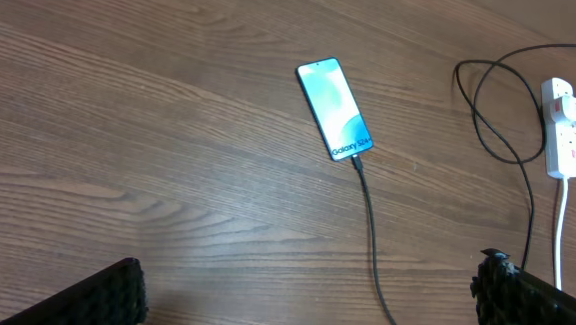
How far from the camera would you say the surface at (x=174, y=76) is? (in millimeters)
I'd say 448mm.
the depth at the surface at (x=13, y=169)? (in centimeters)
Its depth is about 37.8cm.
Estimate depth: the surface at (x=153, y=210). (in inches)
Approximately 16.0in.
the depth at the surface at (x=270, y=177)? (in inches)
It's 17.9in away.
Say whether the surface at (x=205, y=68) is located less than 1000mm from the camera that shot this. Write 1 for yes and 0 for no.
1
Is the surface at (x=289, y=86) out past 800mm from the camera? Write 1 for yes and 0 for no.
0
